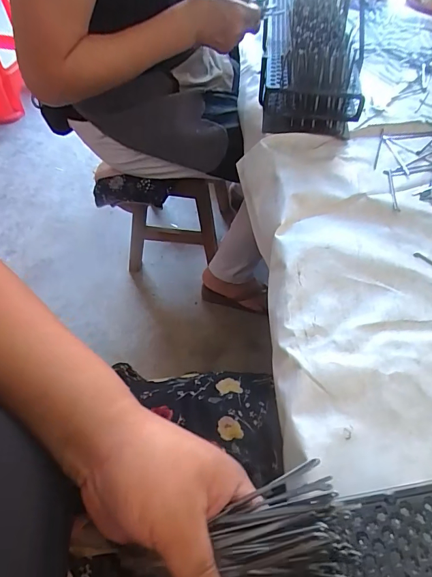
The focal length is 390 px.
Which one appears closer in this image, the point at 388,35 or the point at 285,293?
the point at 285,293

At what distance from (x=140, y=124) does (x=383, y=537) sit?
671mm

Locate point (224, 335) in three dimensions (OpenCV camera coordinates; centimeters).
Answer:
(2.4, 12.8, 105.6)

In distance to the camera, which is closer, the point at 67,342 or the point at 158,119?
the point at 67,342

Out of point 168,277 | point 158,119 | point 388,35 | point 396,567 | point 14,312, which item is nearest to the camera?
point 396,567

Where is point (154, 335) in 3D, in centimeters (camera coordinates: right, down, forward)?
(-16.6, 12.7, 107.4)

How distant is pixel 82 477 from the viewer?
9.09 inches

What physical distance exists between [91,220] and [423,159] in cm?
93.4

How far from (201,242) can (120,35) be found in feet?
1.736

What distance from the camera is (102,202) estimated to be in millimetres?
873

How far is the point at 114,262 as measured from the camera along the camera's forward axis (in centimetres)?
116.3

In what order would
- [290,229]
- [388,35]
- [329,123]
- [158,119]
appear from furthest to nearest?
1. [388,35]
2. [158,119]
3. [329,123]
4. [290,229]

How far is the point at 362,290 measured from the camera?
463 millimetres

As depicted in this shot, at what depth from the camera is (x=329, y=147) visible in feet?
2.040

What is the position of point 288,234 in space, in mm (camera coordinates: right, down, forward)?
(95, -71, 513)

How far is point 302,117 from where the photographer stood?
0.629 m

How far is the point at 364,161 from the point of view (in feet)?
1.989

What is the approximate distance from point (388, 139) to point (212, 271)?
1.695 ft

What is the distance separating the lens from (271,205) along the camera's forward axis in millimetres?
544

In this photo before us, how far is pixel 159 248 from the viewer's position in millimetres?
1088

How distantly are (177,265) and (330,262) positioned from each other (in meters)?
0.688

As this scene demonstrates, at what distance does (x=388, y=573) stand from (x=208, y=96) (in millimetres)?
749

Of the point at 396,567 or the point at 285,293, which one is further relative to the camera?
the point at 285,293
